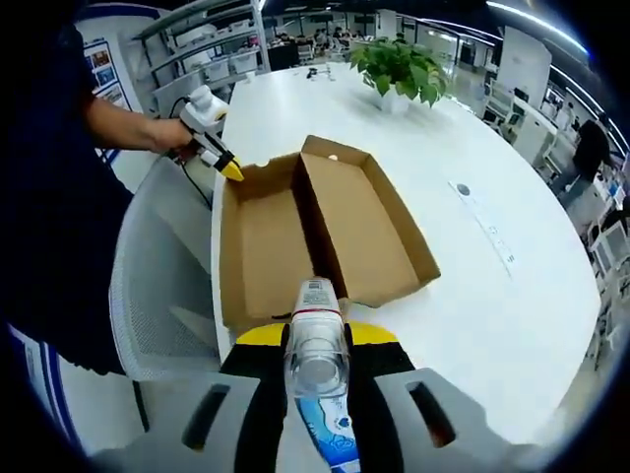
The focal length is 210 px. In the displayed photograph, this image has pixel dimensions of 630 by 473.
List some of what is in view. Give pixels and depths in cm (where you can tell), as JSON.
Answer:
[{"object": "brown cardboard shoe box", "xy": [263, 246], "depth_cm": 36.9}, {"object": "white table", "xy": [472, 296], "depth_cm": 28.0}, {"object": "clear soft bottle", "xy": [317, 345]}, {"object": "grey mesh chair", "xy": [162, 296]}, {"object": "dark sleeve", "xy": [75, 87]}, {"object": "round socket", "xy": [463, 190], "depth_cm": 41.8}]

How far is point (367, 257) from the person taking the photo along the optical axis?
29.0 centimetres

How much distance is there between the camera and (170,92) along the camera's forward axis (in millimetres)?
1452

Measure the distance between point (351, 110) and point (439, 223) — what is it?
0.55m

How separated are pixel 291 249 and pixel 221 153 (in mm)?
223

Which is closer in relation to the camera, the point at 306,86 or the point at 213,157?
the point at 213,157

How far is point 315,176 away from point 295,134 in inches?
12.97

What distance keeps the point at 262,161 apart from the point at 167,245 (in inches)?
13.02

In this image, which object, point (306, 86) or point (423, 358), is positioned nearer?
point (423, 358)

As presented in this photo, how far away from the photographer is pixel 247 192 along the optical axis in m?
0.42

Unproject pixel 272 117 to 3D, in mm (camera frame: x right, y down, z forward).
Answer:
(-167, -443, 696)

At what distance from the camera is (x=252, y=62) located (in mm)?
1652

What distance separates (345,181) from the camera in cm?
38.0

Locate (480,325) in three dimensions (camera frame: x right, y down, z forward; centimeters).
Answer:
(28.7, 16.0, 24.8)

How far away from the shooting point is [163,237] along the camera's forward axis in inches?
12.61

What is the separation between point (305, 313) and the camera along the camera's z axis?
0.11 meters

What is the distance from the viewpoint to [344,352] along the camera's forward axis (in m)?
0.08

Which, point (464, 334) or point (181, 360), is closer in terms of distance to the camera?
point (181, 360)
